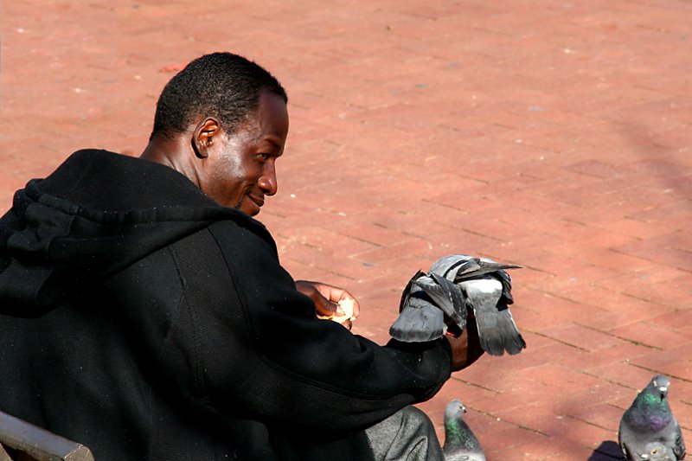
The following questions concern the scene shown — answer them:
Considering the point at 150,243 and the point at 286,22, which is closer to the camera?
the point at 150,243

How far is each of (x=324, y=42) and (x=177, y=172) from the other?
474 inches

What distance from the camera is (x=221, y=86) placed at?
178 inches

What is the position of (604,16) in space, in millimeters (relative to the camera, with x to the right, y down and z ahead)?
(1931, -1604, 17141)

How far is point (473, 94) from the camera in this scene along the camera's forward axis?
1388cm

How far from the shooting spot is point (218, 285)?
3971 mm

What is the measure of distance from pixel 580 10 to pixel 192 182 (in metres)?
13.5

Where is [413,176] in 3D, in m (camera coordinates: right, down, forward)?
(0.35, -0.27, 11.66)

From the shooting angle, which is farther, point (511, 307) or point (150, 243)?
point (511, 307)

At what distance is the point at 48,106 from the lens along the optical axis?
549 inches

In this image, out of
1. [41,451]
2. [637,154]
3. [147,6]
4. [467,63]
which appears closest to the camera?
[41,451]

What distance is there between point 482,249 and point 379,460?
5.01 meters

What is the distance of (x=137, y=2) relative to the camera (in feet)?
60.7

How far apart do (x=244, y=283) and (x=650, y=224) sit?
6.67m

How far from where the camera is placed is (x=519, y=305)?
9164mm

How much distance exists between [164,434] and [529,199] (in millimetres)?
7114

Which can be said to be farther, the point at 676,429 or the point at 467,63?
the point at 467,63

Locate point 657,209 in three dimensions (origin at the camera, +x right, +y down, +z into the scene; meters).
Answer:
(1.47, -0.10, 10.78)

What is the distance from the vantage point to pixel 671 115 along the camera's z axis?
516 inches

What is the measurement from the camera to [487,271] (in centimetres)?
455

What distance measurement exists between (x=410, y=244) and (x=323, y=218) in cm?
73

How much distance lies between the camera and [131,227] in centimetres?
397

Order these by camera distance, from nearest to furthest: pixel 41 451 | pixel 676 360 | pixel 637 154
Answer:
pixel 41 451, pixel 676 360, pixel 637 154
